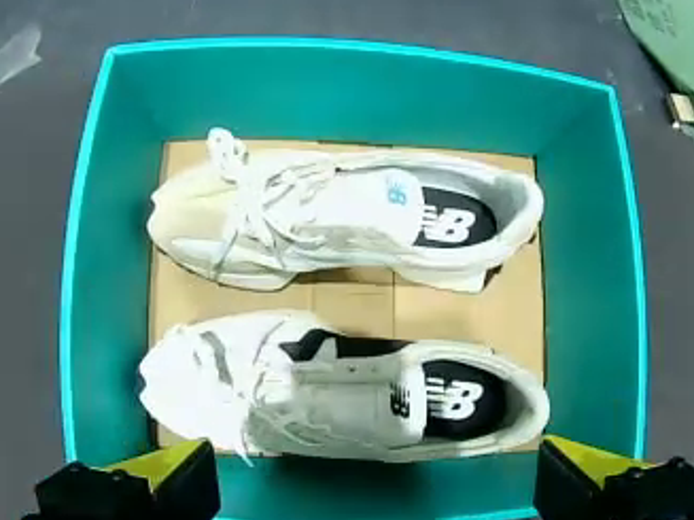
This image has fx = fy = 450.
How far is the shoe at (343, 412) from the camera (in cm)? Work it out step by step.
Physical size ≈ 8.0 cm
Edge pixels: (343, 456), (345, 335)
Apparent size = √((345 - 343)² + (456 - 335)²) = 121 px
Depth = focal length × physical size / apparent size = 450 × 8.0 / 121 = 29.8 cm
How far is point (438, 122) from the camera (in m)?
0.35
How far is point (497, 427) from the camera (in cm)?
31.3
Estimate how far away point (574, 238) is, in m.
0.35
